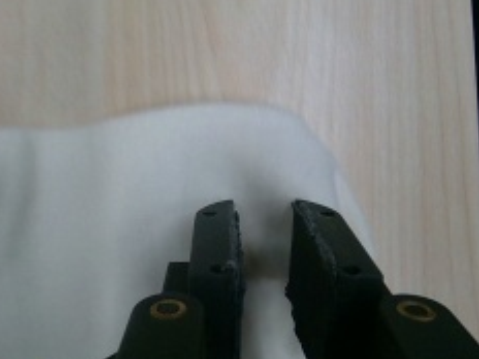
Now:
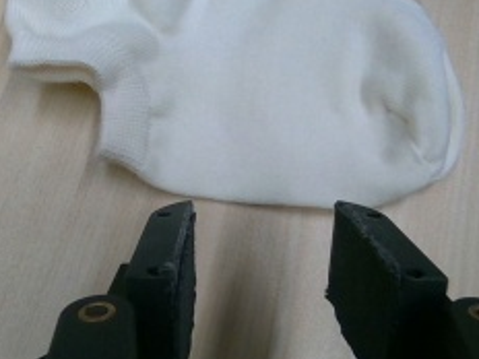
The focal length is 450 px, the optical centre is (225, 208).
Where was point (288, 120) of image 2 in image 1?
hidden
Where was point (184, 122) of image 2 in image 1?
out of view
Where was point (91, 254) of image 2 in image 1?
out of view
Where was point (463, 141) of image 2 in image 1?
hidden
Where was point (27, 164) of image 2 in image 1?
out of view
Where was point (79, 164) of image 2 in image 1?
out of view
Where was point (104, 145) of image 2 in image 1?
out of view
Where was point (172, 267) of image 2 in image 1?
on the gripper
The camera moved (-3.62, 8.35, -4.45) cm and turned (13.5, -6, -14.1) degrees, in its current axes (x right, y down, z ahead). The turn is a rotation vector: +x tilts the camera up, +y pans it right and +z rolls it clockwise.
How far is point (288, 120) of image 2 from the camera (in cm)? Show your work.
Same point in image 1: hidden, so can't triangulate
Depth by eye ~ 15.0 cm
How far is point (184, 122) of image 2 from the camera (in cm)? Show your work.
Same point in image 1: out of view, so can't triangulate
Depth by eye ~ 14.6 cm
